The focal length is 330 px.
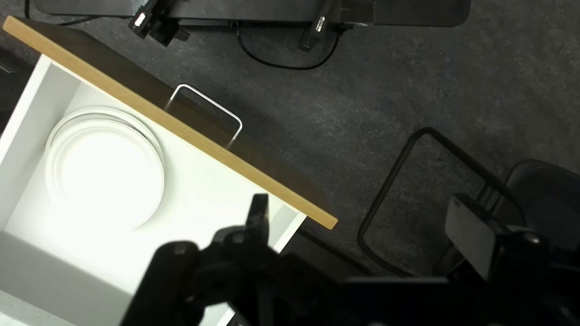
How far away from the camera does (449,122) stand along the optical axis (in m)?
1.228

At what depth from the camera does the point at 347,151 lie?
122.6cm

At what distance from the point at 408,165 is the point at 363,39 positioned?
19.32 inches

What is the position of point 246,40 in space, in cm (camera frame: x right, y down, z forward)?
(-14.7, -41.0, 111.0)

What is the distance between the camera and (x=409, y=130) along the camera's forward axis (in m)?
1.224

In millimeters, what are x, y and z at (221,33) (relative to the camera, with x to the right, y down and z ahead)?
(-229, -432, 1103)

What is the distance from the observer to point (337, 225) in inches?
50.72

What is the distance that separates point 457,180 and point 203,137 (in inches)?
46.02

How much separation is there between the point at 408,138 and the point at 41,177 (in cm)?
109.2

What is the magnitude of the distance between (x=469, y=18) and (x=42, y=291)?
1.355m

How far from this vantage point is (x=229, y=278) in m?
0.114

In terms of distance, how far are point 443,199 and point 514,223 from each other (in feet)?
1.601

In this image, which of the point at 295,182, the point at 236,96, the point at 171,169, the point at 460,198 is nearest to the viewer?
the point at 460,198

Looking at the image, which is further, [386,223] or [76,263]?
[386,223]

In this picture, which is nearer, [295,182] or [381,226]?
[295,182]

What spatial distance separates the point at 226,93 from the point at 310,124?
0.313 m

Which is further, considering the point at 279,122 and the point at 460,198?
the point at 279,122

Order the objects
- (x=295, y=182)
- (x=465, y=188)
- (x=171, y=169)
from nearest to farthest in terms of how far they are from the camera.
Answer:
(x=295, y=182) → (x=171, y=169) → (x=465, y=188)

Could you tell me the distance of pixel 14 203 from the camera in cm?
52.1

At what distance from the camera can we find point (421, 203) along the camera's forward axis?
4.288 feet

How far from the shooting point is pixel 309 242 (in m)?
1.186

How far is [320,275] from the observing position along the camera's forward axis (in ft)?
0.296

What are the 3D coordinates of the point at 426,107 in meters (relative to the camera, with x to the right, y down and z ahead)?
(0.492, -0.202, 1.208)
